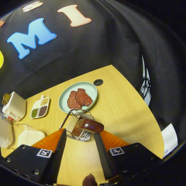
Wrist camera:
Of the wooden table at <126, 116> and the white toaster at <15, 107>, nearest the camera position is the wooden table.
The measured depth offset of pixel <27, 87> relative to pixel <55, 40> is 160 mm.
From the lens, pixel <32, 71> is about 507 mm away.
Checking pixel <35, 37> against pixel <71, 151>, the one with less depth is pixel <71, 151>.
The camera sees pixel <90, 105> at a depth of 340 mm.
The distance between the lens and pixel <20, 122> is 385 mm.
